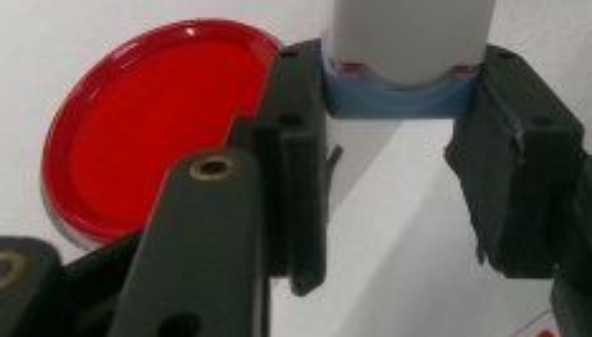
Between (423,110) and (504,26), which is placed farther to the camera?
(504,26)

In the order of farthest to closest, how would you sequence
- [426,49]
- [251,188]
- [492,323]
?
[492,323]
[426,49]
[251,188]

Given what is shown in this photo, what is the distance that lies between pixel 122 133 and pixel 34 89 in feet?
0.207

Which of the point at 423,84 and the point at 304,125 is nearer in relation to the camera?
the point at 304,125

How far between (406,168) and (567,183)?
0.225 feet

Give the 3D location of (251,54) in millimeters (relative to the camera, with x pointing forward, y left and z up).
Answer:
(163, 13, 34)

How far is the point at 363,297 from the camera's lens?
0.130m

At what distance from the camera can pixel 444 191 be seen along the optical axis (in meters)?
0.137

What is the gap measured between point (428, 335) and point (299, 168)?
0.210 ft

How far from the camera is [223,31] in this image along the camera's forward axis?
170mm

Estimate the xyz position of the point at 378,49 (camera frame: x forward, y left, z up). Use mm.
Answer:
(97, -15, 21)

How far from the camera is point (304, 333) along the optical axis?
0.425 ft

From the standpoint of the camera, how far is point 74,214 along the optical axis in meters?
0.148

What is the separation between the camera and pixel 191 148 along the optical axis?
0.498 feet

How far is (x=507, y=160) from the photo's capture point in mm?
79

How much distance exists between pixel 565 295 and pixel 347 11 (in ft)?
0.185

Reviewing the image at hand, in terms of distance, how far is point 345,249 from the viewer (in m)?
0.137

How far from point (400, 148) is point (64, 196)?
0.297 ft

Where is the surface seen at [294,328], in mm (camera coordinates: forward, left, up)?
(131, 0, -37)

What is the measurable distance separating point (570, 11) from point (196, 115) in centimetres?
11.5

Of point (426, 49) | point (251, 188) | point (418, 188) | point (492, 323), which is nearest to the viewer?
point (251, 188)

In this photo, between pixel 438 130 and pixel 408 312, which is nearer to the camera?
pixel 408 312

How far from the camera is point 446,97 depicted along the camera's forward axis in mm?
99
